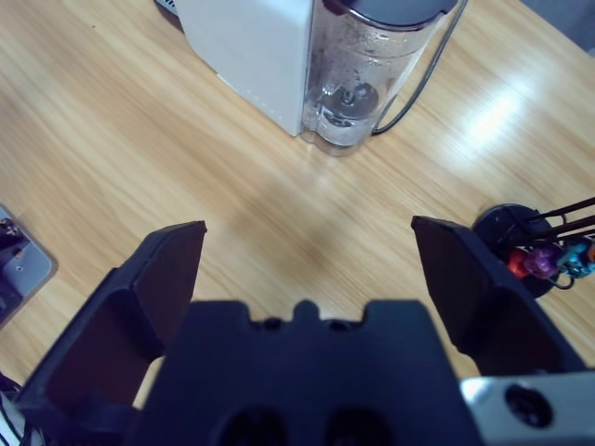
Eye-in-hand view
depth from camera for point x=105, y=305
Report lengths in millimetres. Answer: About 67 mm.
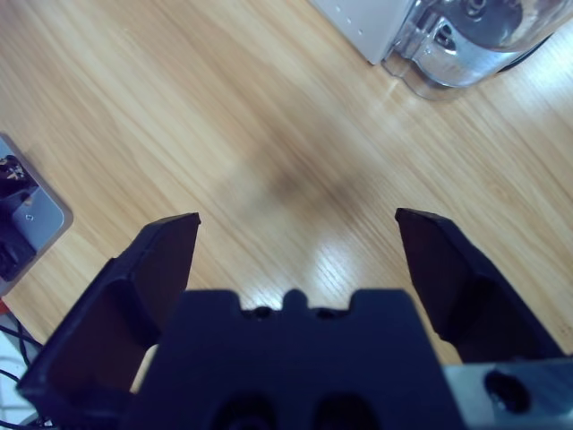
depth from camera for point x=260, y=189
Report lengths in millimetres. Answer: About 226 mm.
